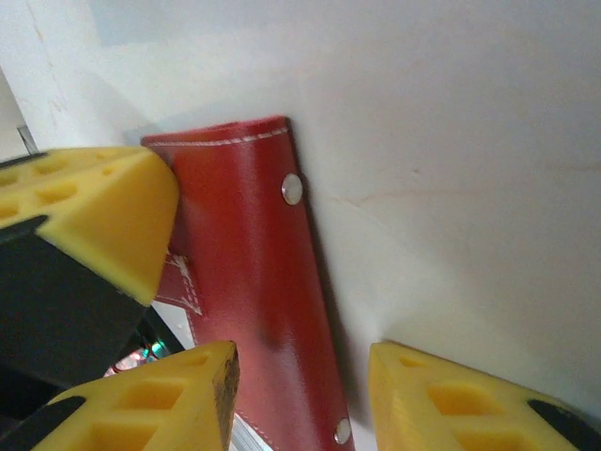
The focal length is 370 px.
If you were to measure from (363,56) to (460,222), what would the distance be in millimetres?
32

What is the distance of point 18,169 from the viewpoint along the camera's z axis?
109mm

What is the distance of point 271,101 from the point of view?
3.26 inches

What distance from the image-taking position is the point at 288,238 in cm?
8.6

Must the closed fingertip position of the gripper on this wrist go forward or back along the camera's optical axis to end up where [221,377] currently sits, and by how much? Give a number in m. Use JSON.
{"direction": "back", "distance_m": 0.017}

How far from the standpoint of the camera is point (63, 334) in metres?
0.089

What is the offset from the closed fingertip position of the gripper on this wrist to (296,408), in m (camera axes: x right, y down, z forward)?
(-0.002, 0.018, 0.009)

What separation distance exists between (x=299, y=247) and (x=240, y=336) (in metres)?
0.040

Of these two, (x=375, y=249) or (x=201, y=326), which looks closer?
(x=375, y=249)

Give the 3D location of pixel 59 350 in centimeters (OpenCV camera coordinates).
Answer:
(-5.9, 3.1, 9.0)

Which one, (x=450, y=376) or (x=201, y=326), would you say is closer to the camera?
(x=450, y=376)

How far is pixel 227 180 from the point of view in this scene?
3.36 inches

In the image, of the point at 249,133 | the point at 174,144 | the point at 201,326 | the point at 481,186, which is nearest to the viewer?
the point at 481,186

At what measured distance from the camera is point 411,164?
63 mm

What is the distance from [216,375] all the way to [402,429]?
0.037 m

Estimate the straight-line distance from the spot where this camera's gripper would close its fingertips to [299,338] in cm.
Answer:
0.5

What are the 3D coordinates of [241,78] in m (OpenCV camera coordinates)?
(-0.014, -0.035, 0.087)

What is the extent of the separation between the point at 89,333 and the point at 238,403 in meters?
0.064

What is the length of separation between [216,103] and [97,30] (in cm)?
8.0

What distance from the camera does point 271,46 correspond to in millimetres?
75

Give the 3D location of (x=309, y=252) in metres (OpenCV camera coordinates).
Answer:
(0.003, 0.007, 0.091)

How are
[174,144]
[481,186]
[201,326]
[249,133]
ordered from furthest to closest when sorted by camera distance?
[201,326] > [174,144] > [249,133] > [481,186]

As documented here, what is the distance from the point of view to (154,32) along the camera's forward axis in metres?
0.109

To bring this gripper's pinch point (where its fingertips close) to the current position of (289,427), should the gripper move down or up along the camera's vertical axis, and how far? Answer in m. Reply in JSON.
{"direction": "down", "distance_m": 0.026}

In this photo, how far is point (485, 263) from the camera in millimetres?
61

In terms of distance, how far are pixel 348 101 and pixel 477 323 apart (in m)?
0.047
